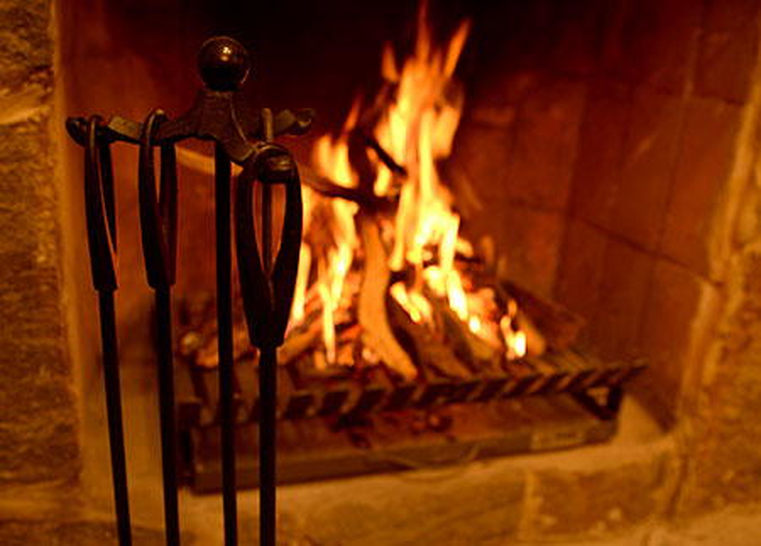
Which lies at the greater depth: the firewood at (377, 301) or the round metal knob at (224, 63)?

firewood

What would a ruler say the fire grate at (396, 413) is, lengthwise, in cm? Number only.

51.1

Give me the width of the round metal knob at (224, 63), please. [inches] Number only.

1.5

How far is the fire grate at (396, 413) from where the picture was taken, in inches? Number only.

61.5

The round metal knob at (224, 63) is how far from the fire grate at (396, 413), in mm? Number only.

675

